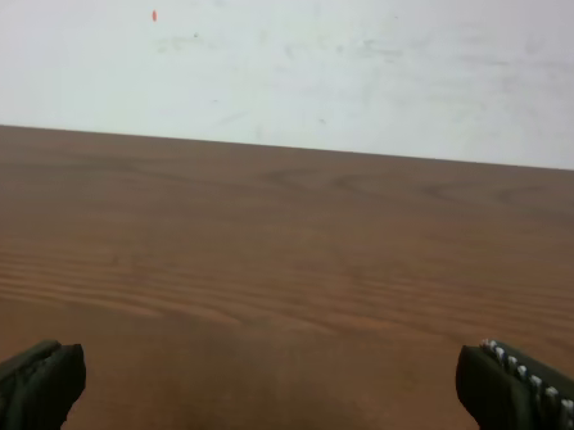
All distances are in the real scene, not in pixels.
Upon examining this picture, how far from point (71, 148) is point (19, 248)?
228mm

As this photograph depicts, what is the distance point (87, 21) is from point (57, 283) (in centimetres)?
37.3

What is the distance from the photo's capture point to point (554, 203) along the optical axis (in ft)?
1.728

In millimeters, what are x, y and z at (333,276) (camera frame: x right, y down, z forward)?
(41, 55, 376)

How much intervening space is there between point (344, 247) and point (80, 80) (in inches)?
17.40

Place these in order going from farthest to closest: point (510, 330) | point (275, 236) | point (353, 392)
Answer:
1. point (275, 236)
2. point (510, 330)
3. point (353, 392)

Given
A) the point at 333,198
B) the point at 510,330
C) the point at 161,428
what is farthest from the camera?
the point at 333,198

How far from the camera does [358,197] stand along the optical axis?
50.3cm

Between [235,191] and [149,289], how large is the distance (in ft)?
0.600

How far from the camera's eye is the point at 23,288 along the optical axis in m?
0.334

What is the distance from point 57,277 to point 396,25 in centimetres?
47.8

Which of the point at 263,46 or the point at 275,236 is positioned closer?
the point at 275,236

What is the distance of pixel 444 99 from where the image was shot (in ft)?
1.877

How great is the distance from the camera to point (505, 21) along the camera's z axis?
522 mm

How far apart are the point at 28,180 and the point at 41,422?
488 millimetres

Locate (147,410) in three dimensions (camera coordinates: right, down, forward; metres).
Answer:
(-0.087, 0.121, 0.254)

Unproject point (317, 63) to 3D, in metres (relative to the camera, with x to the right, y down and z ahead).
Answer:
(0.041, -0.201, 0.554)

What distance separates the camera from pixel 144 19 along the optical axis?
53.4 centimetres

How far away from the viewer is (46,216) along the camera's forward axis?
421 millimetres

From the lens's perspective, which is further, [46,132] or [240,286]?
[46,132]

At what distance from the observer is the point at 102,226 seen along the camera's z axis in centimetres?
41.5

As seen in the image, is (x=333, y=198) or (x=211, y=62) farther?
(x=211, y=62)

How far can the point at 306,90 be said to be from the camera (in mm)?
572
